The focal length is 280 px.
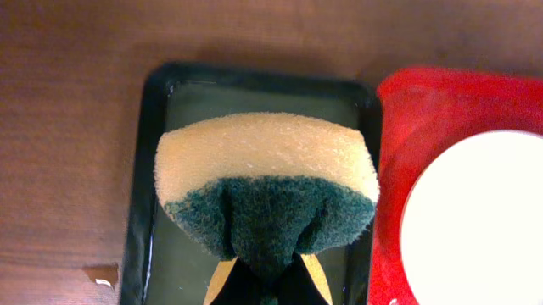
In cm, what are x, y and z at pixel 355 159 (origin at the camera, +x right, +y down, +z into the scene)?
(1.8, 0.1, 6.1)

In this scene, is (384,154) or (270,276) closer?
(270,276)

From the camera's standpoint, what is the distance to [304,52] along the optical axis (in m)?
0.258

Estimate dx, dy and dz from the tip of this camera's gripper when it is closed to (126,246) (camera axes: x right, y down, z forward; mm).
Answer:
(-108, 36, 109)

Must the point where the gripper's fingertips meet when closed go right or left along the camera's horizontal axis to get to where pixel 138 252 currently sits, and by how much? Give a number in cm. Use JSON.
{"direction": "left", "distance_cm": 10.7}

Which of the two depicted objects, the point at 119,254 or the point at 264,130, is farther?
the point at 119,254

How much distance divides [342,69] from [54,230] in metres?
0.300

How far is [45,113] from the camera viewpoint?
0.810 ft

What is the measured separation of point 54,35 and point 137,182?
167 millimetres

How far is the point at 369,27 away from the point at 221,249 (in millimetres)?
262

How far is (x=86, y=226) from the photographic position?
0.245m

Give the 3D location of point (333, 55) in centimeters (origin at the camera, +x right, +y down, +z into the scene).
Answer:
(5.8, -9.2, 25.9)

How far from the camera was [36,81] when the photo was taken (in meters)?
0.248

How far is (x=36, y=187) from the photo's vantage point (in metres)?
0.244

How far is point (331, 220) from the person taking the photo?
0.215 ft

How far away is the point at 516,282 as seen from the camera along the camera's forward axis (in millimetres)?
252

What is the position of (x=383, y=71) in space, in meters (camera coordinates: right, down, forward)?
(0.105, -0.078, 0.260)

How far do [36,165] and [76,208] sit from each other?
2.09 inches

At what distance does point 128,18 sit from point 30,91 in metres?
0.111

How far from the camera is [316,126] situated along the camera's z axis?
0.064 meters

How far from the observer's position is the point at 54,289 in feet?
0.792

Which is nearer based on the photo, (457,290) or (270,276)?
(270,276)

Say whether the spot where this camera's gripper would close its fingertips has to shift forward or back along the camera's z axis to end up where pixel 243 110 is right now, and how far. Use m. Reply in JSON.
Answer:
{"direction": "forward", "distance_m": 0.155}

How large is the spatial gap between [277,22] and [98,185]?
22.2 centimetres

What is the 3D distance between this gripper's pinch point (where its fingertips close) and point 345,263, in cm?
17.8
